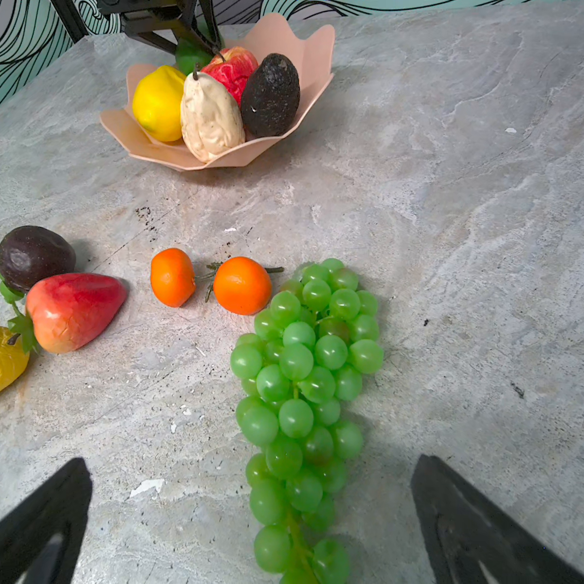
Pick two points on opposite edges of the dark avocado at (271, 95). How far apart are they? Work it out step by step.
True size: about 5.0 cm
Edge pixels: (245, 86), (298, 106)
Size in pixels = sqrt((298 - 245)^2 + (106 - 86)^2) = 57 px
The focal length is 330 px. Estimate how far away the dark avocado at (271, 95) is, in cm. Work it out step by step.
Depth = focal length * true size / size in pixels = 330 * 5.0 / 57 = 28.9 cm
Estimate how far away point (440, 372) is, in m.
0.206
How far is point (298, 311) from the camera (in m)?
0.190
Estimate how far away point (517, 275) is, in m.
0.229
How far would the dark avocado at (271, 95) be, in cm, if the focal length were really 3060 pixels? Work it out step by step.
Depth = focal length * true size / size in pixels = 3060 * 5.0 / 57 = 268.4 cm
